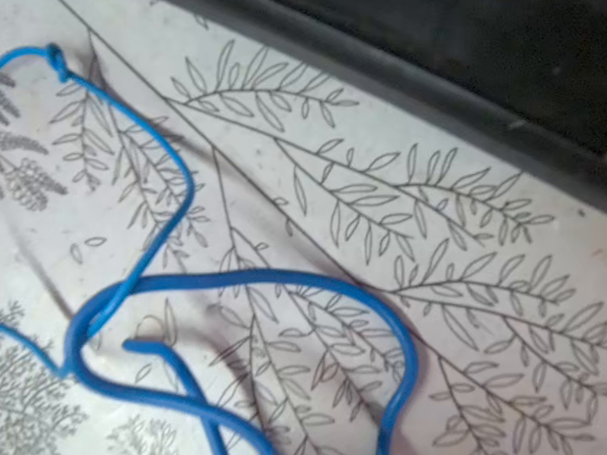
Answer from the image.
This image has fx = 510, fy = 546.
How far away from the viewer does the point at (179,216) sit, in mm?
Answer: About 120 mm.
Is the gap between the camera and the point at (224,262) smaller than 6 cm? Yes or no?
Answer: No.
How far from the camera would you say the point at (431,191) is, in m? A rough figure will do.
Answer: About 0.11 m.
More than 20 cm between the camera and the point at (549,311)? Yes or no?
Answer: No.
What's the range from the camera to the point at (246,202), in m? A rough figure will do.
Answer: About 0.12 m.
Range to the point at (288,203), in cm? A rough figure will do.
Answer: About 12 cm.
